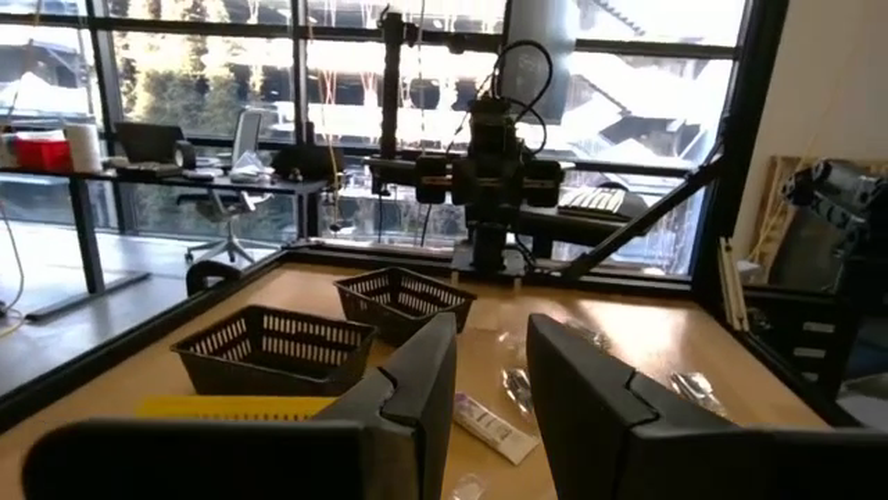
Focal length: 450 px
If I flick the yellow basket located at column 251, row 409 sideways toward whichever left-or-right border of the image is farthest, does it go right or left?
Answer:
Right.
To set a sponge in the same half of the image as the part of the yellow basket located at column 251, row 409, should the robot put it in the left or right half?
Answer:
Left.
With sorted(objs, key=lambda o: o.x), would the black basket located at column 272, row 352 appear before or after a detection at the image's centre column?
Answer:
Before.
